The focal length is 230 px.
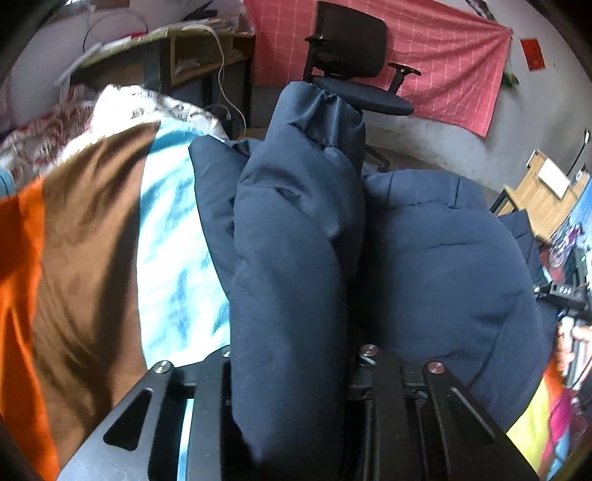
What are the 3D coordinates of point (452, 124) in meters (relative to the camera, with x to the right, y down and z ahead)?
(1.199, -0.966, 1.250)

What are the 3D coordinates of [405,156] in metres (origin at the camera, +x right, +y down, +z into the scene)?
(0.837, -0.718, 1.525)

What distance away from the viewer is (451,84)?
994mm

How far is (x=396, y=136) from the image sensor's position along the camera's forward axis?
1443 mm

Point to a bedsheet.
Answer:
(174, 259)

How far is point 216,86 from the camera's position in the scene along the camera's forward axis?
1171 millimetres

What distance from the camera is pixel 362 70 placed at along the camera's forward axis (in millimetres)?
972

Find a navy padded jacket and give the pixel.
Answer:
(437, 266)

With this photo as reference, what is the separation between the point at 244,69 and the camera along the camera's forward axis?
1029 millimetres

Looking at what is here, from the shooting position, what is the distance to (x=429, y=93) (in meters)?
1.09

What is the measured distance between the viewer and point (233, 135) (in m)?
0.60

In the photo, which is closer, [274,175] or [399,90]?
[274,175]

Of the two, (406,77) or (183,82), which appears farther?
(406,77)

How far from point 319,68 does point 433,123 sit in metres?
0.97

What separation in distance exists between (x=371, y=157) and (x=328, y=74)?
0.63 metres

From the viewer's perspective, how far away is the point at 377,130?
1425 mm

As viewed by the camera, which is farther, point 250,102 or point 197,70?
point 250,102

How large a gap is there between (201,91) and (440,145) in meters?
1.84

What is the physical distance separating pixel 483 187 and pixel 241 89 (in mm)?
2247
